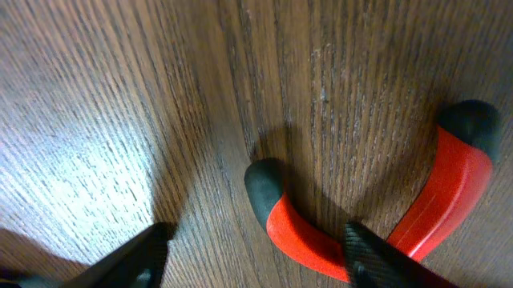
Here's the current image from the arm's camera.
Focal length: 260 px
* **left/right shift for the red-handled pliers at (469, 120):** 6cm right
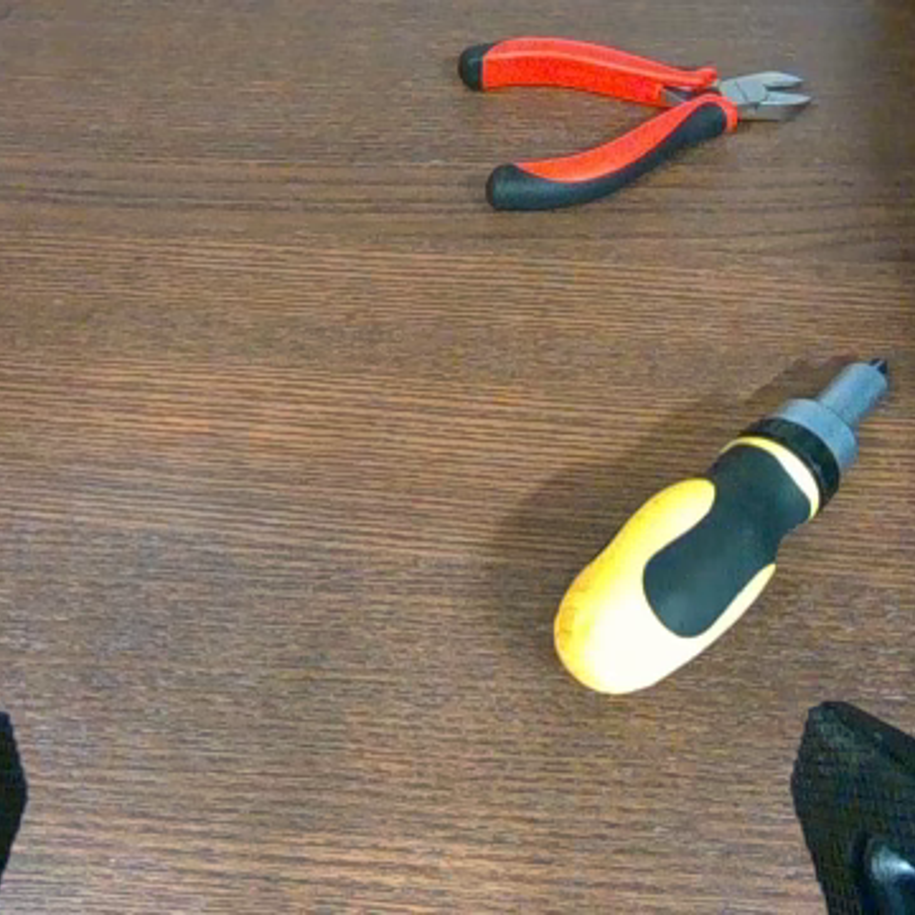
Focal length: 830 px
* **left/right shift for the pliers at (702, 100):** 9cm right
